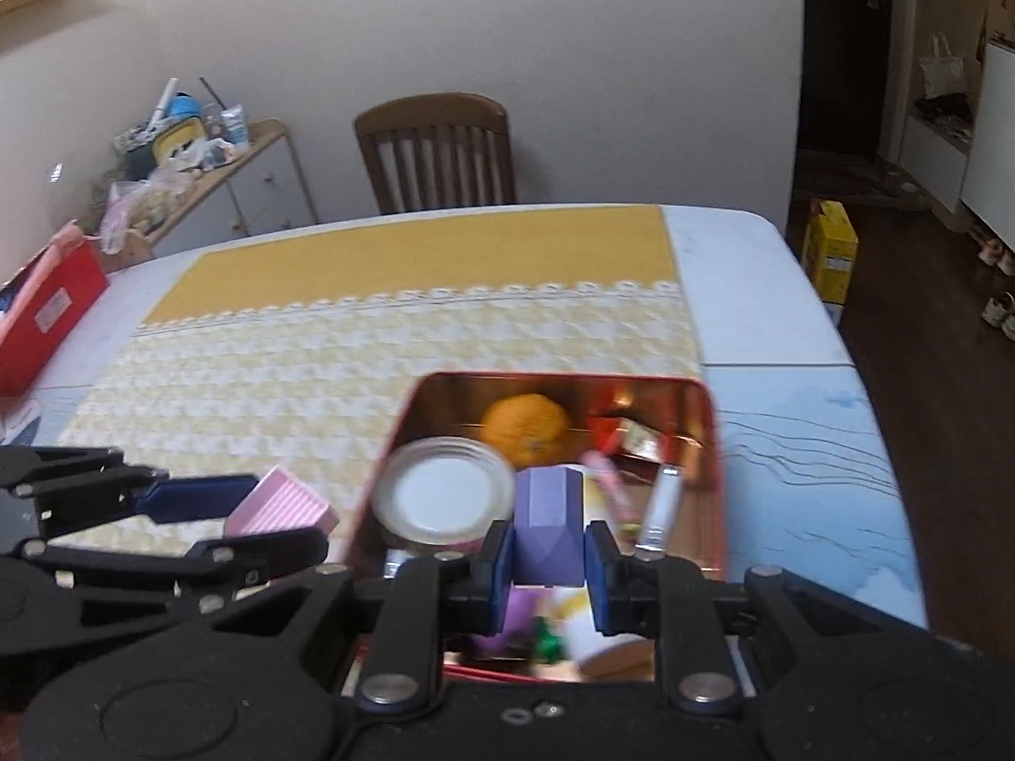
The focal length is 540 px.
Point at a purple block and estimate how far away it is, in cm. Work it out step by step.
Location: (548, 496)
Endpoints: (515, 525), (583, 526)
Apparent size = sqrt((583 - 515)^2 + (526 - 525)^2) = 68 px
Real size ≈ 1.8 cm
Depth = focal length * real size / apparent size = 540 * 1.8 / 68 = 14.3 cm
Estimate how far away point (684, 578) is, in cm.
9.0
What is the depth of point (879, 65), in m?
2.047
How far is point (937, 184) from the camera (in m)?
1.984
